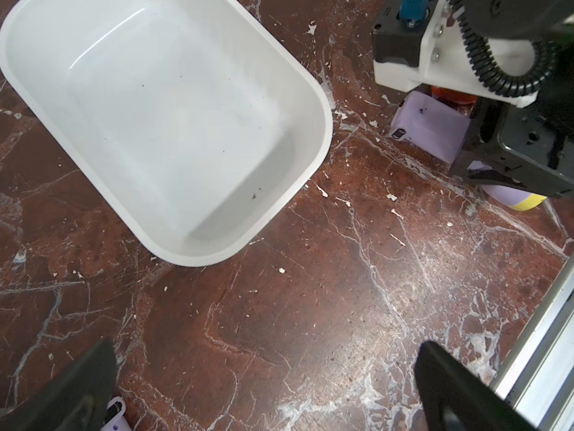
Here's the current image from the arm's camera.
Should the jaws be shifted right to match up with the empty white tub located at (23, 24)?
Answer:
No
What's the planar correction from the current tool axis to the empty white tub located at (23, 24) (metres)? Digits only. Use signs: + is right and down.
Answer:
(-0.189, -0.079)
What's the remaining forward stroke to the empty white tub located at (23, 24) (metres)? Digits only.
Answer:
0.207
